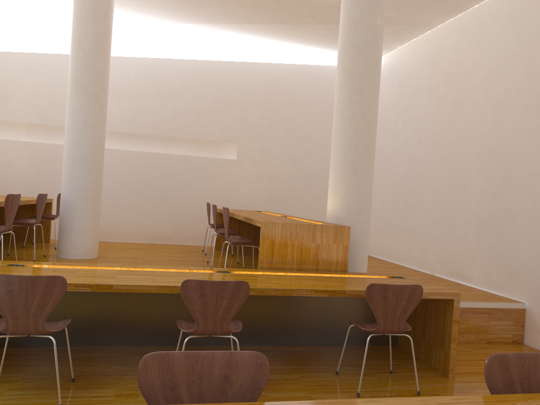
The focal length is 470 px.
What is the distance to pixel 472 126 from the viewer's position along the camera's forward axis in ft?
17.2

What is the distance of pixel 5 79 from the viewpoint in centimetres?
661

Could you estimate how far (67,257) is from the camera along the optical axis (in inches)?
200

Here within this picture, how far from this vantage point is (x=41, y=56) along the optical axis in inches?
264

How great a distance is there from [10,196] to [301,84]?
496 centimetres

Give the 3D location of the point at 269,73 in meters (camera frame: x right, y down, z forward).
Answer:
(-0.01, -2.06, 7.46)

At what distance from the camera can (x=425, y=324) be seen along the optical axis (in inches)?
141

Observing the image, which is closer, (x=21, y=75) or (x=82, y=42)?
(x=82, y=42)

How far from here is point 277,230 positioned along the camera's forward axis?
3774mm

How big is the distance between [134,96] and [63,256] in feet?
9.51

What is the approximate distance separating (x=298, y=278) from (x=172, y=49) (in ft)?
16.7

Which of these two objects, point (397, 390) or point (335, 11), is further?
point (335, 11)

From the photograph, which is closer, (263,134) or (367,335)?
(367,335)

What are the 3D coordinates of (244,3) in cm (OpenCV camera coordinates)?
(-31, -249, 585)

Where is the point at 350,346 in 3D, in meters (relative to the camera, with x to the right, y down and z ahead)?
(0.67, 1.19, 3.86)

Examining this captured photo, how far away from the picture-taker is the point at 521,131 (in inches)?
177

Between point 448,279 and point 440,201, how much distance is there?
96 centimetres

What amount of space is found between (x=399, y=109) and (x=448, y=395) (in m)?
4.78

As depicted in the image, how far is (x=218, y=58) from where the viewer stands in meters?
7.39

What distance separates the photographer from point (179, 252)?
6.22 m

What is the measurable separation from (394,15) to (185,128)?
3380mm

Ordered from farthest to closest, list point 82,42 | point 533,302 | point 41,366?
point 82,42 > point 533,302 > point 41,366

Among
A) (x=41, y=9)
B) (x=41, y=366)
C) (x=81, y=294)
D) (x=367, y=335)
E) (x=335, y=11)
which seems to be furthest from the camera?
(x=41, y=9)
